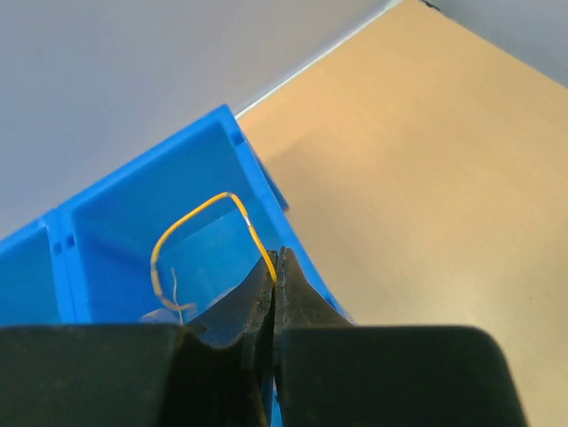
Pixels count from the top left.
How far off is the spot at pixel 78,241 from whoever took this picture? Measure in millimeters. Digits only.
281
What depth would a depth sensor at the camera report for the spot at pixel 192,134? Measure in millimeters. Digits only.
295
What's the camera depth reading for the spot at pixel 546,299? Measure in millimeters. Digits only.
272
